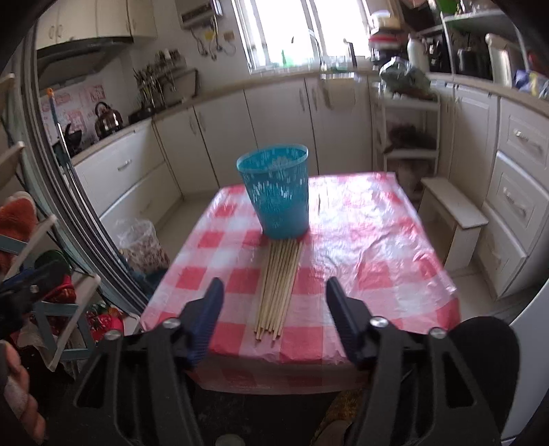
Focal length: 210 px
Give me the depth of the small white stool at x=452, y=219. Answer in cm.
about 61.5 centimetres
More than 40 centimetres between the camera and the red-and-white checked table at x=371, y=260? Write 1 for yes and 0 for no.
0
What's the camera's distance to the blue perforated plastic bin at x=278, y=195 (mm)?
about 336 millimetres
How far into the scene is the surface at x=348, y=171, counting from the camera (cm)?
about 138.4 centimetres
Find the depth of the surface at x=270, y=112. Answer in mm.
about 1192 millimetres
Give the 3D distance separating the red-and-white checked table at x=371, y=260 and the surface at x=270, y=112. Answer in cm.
about 119.4 centimetres
